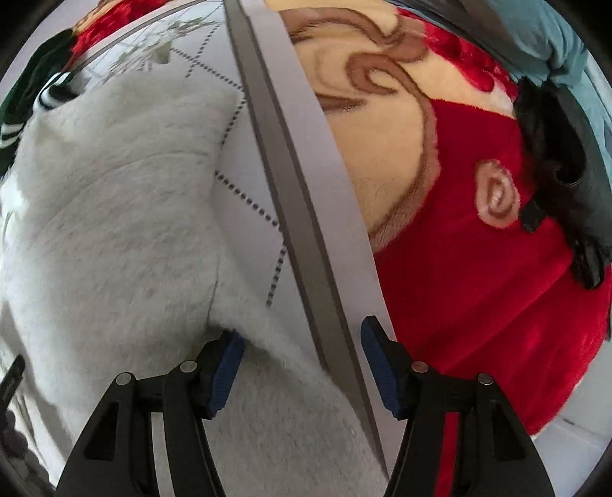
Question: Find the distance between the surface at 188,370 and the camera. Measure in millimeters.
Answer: 64 mm

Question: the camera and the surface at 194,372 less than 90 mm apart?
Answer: yes

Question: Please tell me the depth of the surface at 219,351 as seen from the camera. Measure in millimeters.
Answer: 79 mm

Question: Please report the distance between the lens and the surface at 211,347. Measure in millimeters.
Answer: 81 mm

